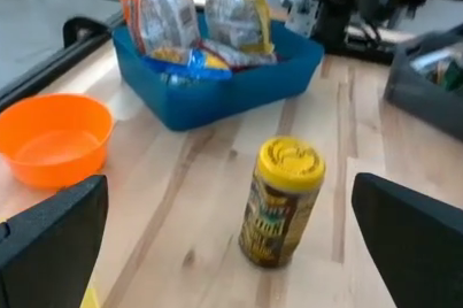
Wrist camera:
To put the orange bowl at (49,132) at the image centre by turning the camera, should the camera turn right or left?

left

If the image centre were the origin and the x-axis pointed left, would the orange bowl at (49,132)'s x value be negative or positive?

positive

